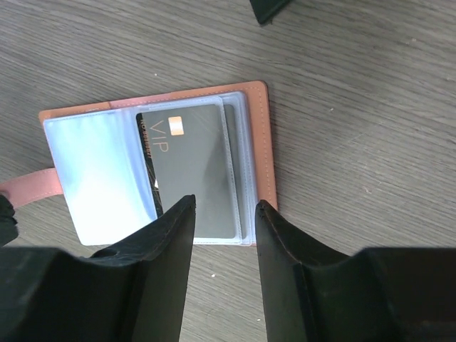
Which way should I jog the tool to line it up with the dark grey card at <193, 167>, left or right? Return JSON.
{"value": "left"}

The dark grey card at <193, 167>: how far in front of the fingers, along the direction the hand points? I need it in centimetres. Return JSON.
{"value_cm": 3.0}

